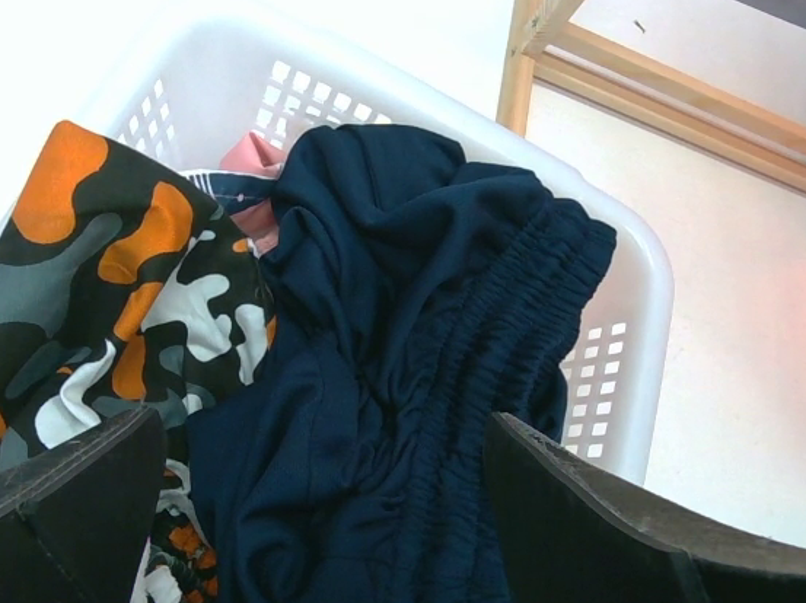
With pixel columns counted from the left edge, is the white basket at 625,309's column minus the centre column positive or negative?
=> positive
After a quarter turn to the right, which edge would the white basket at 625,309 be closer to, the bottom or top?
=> bottom
